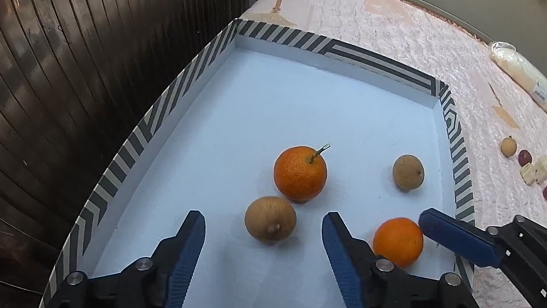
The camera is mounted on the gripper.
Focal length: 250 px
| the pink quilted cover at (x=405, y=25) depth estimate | 13.2 in |
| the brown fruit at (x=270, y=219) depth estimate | 4.4 in |
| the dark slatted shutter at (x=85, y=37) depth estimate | 8.2 in |
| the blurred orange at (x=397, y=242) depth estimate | 4.5 in |
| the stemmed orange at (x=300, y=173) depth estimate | 5.2 in |
